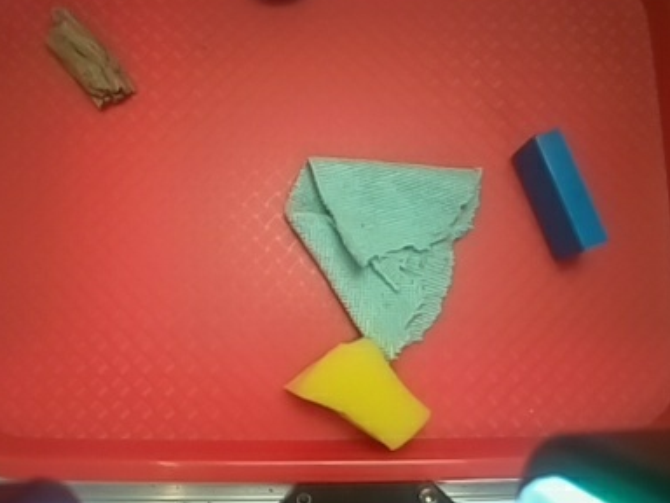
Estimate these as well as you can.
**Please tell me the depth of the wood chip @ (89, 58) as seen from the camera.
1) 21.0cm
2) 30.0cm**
2)

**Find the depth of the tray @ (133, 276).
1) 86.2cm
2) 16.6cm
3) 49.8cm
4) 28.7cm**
4)

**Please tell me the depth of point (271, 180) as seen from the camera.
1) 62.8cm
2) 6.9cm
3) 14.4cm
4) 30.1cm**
4)

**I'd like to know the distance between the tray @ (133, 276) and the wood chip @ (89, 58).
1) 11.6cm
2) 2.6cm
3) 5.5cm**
1)

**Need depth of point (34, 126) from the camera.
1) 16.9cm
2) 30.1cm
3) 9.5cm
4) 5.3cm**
2)

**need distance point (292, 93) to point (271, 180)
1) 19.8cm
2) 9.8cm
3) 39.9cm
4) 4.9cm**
4)

